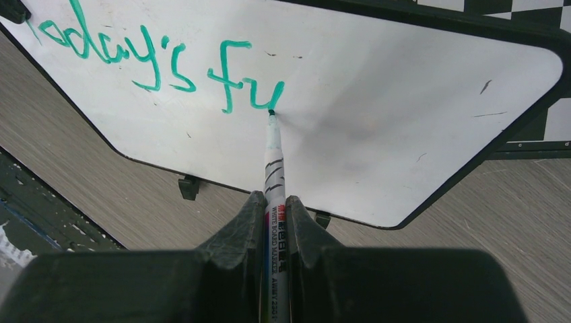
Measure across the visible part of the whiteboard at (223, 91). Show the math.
Real span ≈ 28.7 cm
Edges: (35, 61), (505, 137)
Span in pixels = √((505 − 35)² + (137 − 61)²) = 476 px
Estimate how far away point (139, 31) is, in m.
0.146
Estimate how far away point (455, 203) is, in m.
0.293
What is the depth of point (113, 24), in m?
0.146
